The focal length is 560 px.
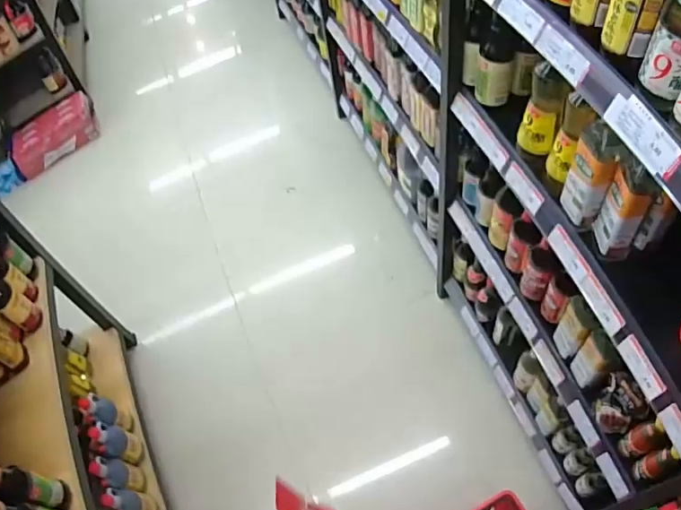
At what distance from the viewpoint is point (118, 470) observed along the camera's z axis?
120.7 cm

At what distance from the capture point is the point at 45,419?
98.2cm

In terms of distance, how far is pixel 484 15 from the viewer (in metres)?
0.824

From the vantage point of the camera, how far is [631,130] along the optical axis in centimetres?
53.4

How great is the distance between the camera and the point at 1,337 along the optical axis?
0.968 m
